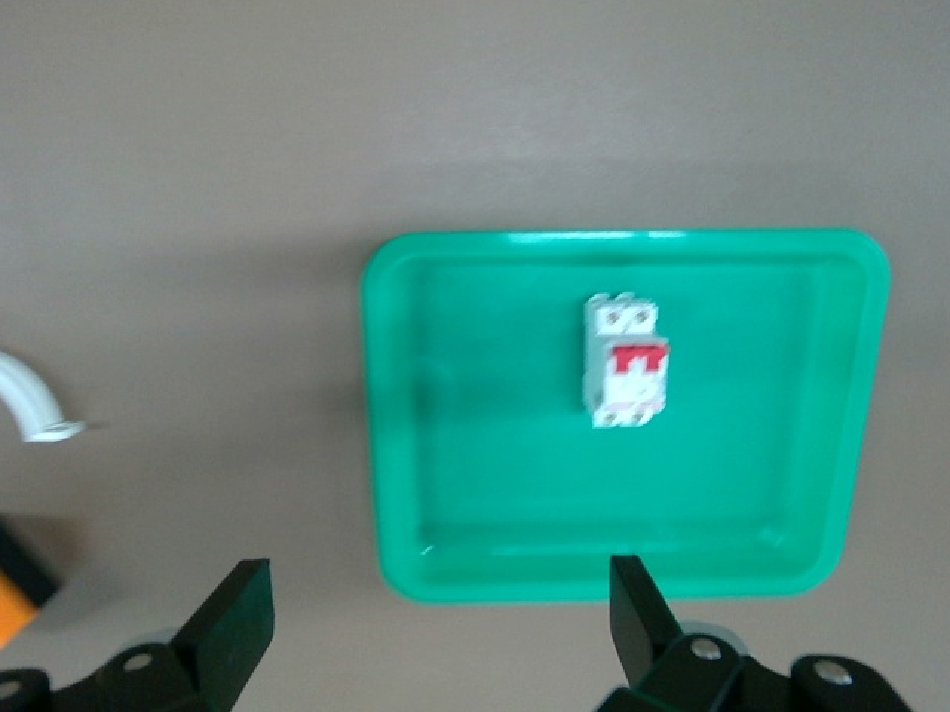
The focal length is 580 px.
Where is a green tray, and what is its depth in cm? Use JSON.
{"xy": [506, 500], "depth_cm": 42.6}
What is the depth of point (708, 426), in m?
0.413
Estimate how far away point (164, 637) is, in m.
0.452
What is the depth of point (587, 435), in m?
0.414
